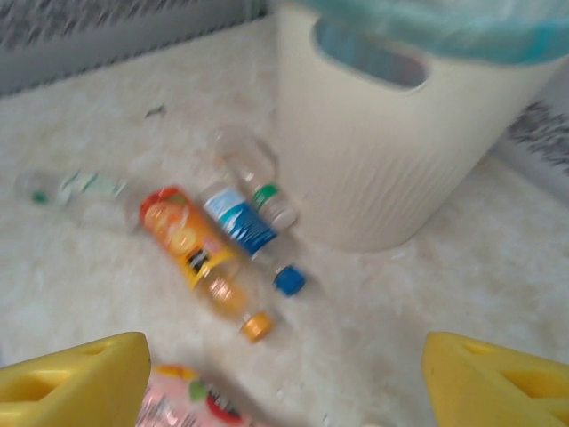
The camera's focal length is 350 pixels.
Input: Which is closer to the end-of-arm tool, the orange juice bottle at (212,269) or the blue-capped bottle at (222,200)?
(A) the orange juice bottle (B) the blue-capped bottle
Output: (A) the orange juice bottle
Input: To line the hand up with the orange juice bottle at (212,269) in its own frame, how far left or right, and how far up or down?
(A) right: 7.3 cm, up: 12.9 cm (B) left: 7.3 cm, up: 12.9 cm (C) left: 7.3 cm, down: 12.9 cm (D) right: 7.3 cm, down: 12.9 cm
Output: (C) left: 7.3 cm, down: 12.9 cm
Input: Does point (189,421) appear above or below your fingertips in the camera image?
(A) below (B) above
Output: (A) below
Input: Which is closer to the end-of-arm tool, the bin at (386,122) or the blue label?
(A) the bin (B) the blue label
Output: (A) the bin
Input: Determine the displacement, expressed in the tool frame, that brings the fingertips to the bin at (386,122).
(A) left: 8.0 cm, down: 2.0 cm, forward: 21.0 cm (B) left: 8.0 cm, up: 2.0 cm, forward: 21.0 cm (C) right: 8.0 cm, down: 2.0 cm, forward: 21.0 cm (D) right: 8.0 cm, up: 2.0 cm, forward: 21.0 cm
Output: (D) right: 8.0 cm, up: 2.0 cm, forward: 21.0 cm
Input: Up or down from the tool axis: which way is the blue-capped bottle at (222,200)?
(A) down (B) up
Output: (A) down
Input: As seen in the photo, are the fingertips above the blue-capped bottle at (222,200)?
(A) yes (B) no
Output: (B) no
